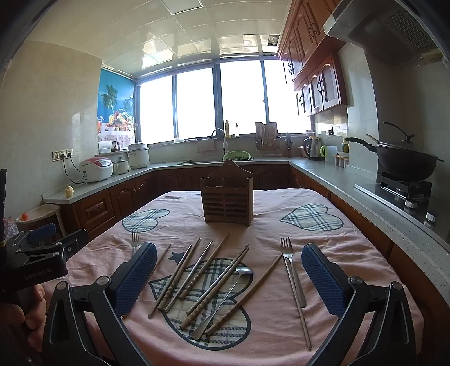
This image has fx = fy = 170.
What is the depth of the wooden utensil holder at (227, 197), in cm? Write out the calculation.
True size ≈ 17.9 cm
Opposite edges: (226, 160), (226, 222)
Apparent size = 222 - 160 = 62 px
Depth = focal length × true size / apparent size = 170 × 17.9 / 62 = 49.1 cm
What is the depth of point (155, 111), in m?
2.116
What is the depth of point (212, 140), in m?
2.001
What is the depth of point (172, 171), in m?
1.633
